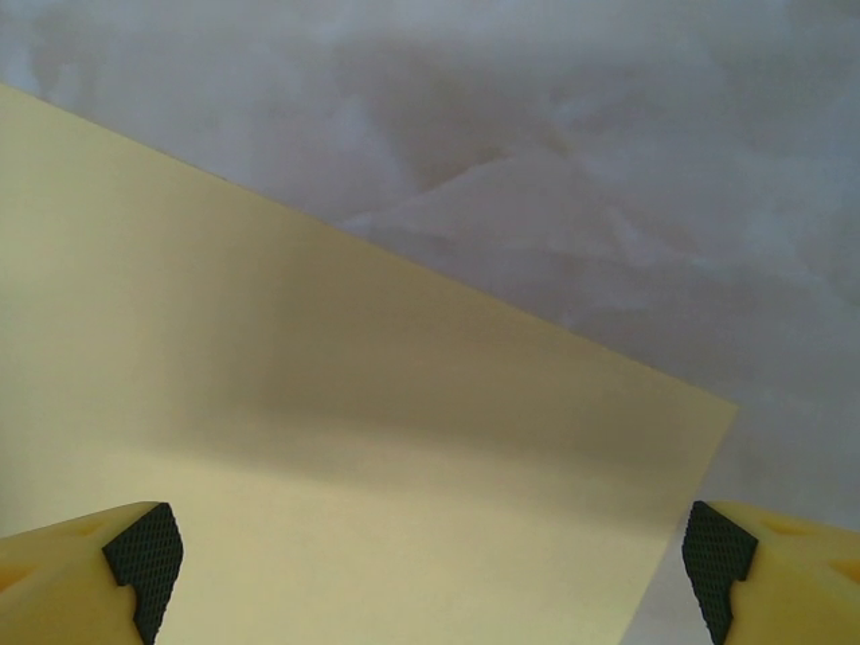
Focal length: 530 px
Which direction, left or right, aligns the end effector with the paper at (336,444)?
Answer: Left.
Along the gripper's pointing direction, would the paper at (336,444) lie beyond a 0.48 inches advance? (Y/N)
Answer: Y.
